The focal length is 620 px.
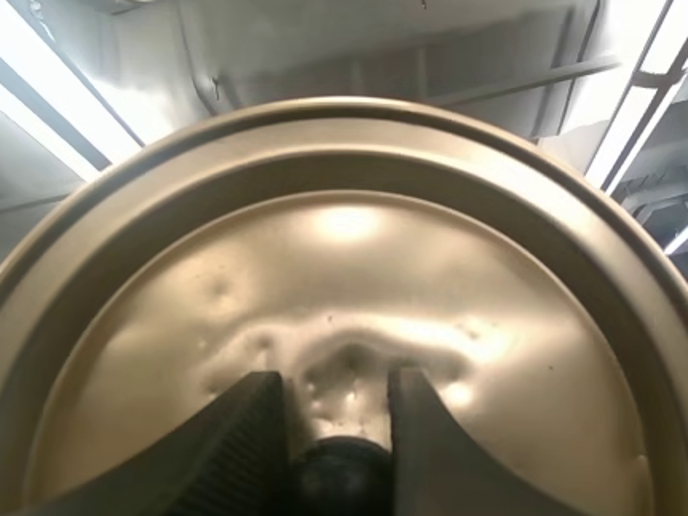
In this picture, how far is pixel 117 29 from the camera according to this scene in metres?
2.074

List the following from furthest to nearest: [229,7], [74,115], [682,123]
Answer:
[682,123] > [229,7] > [74,115]

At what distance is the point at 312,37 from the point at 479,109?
682 mm

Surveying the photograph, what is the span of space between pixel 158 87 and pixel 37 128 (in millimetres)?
384

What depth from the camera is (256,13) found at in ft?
6.521

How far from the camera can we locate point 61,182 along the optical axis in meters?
2.354

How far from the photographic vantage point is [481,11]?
1866 mm

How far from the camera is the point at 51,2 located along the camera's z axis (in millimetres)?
2051

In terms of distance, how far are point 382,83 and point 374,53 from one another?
138mm

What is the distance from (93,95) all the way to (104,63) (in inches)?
13.52

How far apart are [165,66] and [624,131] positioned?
1.642 m

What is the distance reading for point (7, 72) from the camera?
62.24 inches

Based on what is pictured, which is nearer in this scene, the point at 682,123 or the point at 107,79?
the point at 107,79

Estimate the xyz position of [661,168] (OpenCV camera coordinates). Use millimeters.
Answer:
(2119, -598, 3927)

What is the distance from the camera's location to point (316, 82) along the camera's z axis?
1.990 metres

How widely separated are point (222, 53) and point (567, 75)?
46.08 inches

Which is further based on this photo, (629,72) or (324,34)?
(629,72)

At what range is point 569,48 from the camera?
2.031 metres

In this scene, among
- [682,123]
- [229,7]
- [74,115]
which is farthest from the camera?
[682,123]

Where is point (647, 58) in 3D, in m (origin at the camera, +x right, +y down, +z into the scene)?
(1.003, -0.663, 1.946)

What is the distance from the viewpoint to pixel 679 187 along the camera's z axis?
4218mm

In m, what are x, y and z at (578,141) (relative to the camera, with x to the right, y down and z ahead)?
(1.045, -0.520, 2.664)
